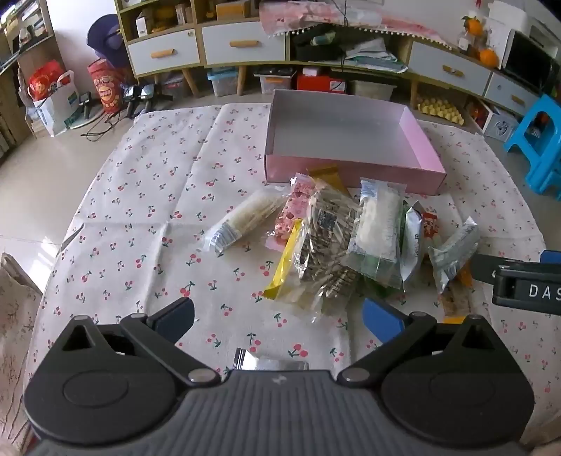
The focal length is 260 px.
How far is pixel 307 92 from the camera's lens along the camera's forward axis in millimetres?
408

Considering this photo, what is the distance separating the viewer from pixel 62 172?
945 millimetres

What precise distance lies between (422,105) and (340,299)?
130.9 cm

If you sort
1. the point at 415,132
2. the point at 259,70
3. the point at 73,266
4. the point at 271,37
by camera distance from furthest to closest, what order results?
the point at 259,70
the point at 271,37
the point at 415,132
the point at 73,266

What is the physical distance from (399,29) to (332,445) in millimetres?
1262

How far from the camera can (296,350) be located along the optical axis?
0.223 meters

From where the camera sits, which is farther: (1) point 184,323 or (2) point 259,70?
(2) point 259,70

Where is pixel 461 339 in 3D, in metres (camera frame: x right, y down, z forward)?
(0.061, 0.034, 0.066)

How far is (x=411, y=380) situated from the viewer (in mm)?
53

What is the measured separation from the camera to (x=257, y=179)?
1.129 feet

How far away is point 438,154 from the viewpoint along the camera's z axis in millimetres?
390

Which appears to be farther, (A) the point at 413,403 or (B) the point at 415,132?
(B) the point at 415,132

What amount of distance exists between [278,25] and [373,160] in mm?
876

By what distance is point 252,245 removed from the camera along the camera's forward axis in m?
0.287

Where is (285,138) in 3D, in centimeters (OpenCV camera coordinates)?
(1.2, -15.9, 39.5)

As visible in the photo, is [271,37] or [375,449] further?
[271,37]

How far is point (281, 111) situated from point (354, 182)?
211 mm

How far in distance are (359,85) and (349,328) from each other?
1.172 metres

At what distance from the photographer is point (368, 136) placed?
0.408 m

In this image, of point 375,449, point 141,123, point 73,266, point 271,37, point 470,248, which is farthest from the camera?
point 271,37

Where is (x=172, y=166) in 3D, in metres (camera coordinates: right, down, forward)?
(-0.164, -0.112, 0.370)

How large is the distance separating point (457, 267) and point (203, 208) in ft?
0.997

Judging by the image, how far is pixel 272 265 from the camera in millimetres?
273
